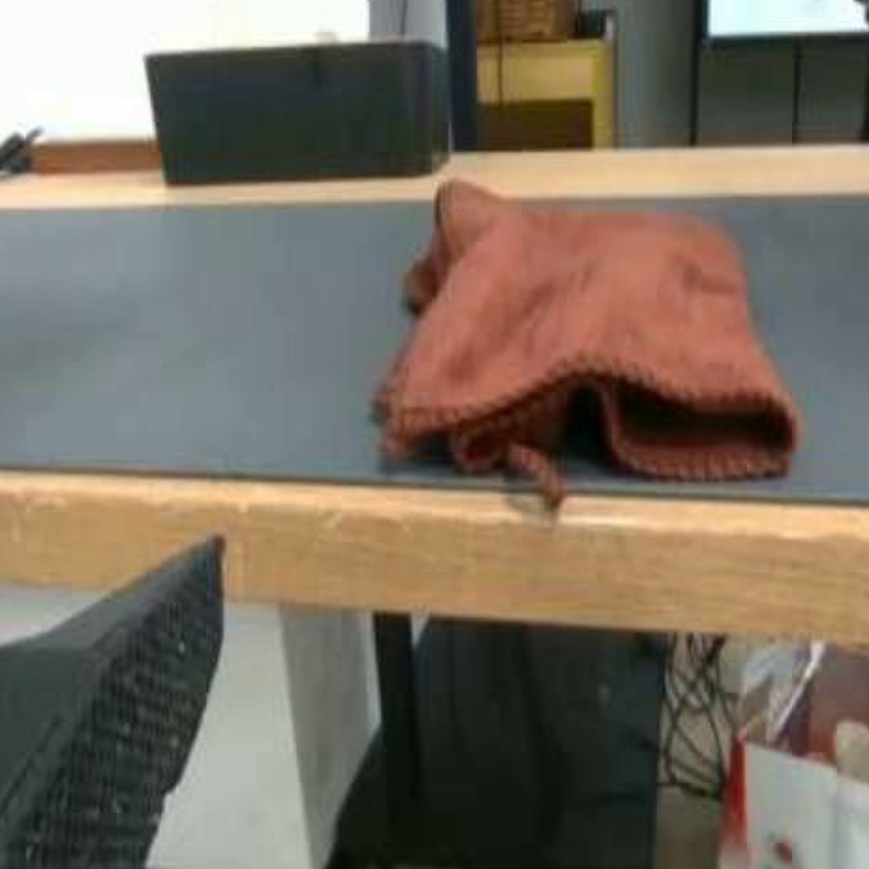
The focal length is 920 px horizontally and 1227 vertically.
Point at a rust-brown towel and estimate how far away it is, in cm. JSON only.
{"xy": [590, 321], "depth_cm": 23.9}
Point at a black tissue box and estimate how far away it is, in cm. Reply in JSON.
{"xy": [297, 113], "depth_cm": 71.9}
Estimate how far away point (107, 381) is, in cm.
30.7
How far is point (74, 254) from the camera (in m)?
0.510
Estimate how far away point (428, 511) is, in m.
0.225
